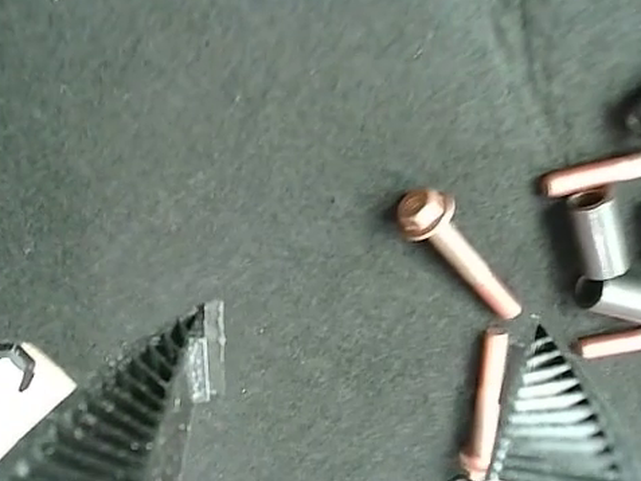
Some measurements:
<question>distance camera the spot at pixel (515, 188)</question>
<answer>229 millimetres.</answer>
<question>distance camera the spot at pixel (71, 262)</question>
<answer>209 millimetres.</answer>
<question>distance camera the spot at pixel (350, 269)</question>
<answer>229 millimetres.</answer>
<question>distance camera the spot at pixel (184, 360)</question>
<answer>109 millimetres.</answer>
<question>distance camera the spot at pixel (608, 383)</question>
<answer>272 millimetres.</answer>
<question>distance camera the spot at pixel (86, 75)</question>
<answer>187 millimetres.</answer>
